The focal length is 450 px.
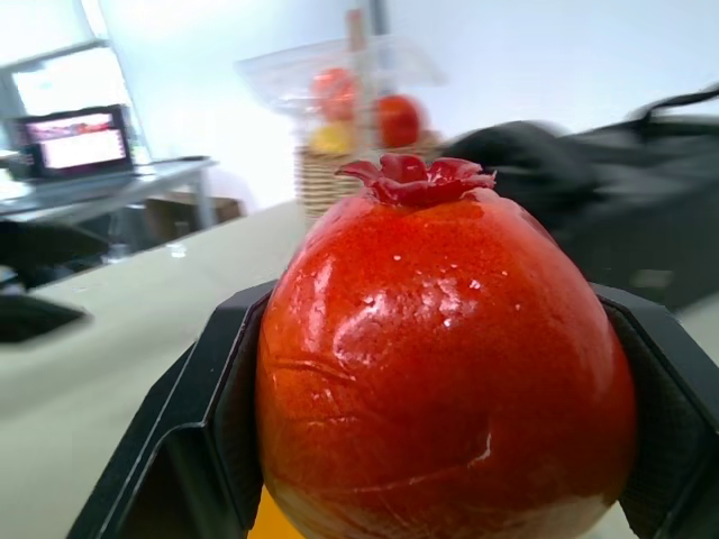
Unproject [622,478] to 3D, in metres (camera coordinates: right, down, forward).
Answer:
(0.040, 0.031, 0.065)

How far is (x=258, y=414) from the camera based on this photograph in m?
0.07

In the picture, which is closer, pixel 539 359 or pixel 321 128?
pixel 539 359

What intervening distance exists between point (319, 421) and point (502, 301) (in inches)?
1.17

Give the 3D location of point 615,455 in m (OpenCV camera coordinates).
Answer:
(0.037, 0.026, 0.062)

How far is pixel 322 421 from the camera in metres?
0.06

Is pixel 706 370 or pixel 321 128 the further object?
pixel 321 128

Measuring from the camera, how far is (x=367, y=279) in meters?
0.06

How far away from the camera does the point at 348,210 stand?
77 mm

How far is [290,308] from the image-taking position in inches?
2.68

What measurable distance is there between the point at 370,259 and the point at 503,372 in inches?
0.95

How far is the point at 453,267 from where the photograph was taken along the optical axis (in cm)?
6.3

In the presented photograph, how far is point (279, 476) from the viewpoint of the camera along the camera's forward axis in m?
0.07

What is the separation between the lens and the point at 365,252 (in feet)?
0.22

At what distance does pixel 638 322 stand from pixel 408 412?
41mm

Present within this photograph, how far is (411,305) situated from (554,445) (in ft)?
0.09

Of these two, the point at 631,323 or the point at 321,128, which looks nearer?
the point at 631,323

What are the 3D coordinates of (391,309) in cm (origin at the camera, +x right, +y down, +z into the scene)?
(0.5, 0.6, 6.1)

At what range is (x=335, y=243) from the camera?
7.0cm
